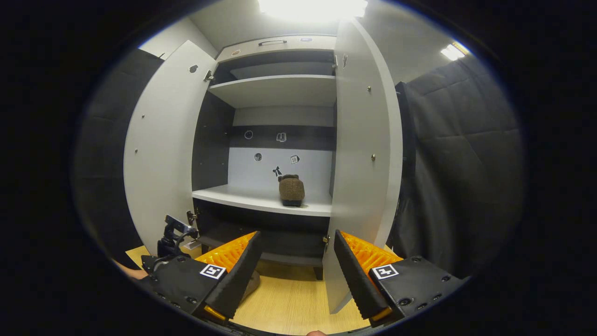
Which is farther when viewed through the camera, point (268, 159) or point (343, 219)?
point (268, 159)

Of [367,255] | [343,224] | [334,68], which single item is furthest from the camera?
[334,68]

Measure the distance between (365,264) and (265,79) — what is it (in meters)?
0.54

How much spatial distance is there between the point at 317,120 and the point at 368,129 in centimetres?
52.0

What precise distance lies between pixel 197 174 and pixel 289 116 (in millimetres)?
479

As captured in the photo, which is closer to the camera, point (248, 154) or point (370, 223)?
point (370, 223)

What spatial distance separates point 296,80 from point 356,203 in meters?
0.45

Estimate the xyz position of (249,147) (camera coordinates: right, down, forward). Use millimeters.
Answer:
(-236, -128, 664)

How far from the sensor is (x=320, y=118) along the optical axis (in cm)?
63.9

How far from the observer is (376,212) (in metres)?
0.13

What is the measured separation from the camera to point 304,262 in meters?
0.37

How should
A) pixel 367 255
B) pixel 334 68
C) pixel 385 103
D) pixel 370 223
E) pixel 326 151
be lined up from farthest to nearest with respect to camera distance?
pixel 326 151 > pixel 334 68 > pixel 370 223 > pixel 385 103 > pixel 367 255

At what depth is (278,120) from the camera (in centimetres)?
65.1

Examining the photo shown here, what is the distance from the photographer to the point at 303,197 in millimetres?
433

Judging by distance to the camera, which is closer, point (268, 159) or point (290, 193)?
point (290, 193)

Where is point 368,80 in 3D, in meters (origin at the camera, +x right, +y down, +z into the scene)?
(0.088, -0.132, 0.143)

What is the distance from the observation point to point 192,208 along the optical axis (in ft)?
1.29

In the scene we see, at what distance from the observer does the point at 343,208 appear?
0.854 feet

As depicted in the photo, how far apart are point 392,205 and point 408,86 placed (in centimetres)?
120.2

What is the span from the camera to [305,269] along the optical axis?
1.468 ft

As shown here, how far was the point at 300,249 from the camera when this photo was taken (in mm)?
439

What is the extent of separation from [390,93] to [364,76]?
75 millimetres

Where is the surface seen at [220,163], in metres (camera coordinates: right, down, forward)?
(-0.356, -0.044, 0.598)
